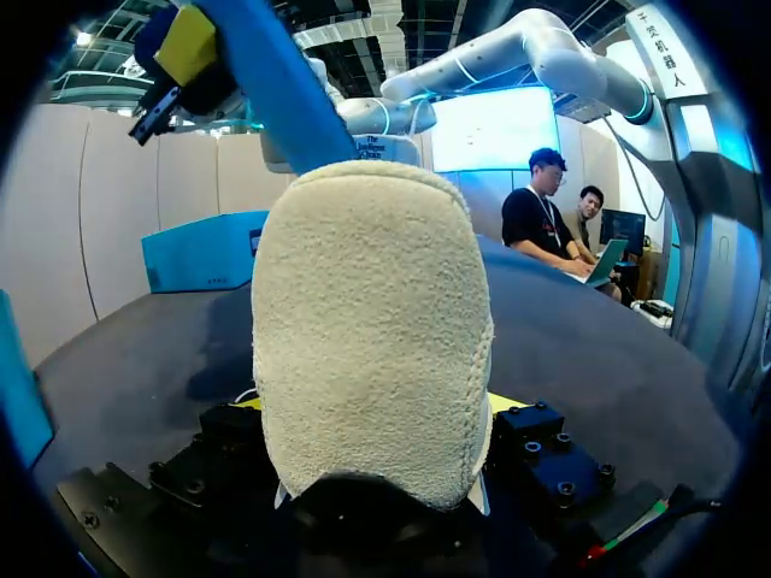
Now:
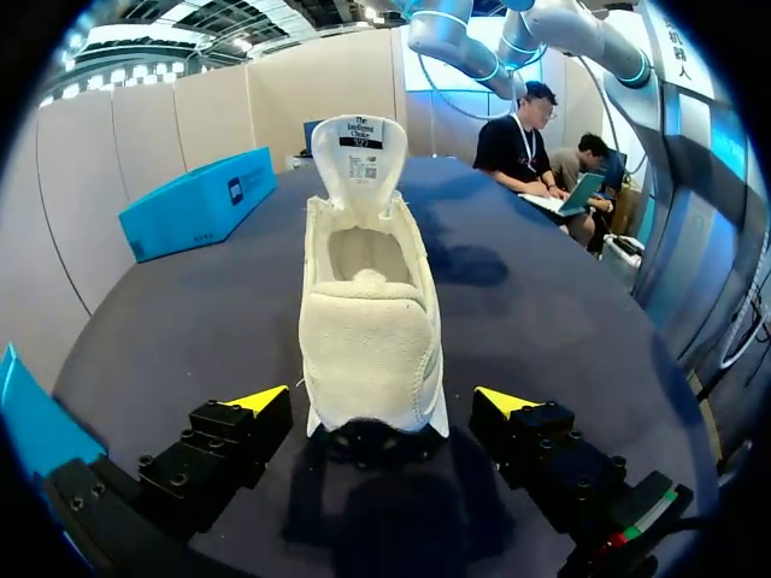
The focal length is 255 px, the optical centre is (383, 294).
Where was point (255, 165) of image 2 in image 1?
hidden
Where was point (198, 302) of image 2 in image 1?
[193, 336]
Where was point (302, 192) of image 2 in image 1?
hidden
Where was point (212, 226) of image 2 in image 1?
[227, 272]
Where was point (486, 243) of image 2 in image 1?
[516, 304]
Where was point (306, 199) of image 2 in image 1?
hidden
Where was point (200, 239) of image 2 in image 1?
[215, 282]
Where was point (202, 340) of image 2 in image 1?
[184, 371]
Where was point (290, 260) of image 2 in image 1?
hidden
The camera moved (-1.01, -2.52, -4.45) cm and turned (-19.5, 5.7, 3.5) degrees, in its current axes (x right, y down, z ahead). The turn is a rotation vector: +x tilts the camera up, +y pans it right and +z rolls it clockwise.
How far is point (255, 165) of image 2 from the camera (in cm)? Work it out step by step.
In image 1: hidden, so can't triangulate
Depth by eye ≈ 53.2 cm
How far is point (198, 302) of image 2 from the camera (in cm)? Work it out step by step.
In image 1: (193, 336)
Lens distortion: too large to triangulate
Depth by eye ≈ 27.0 cm
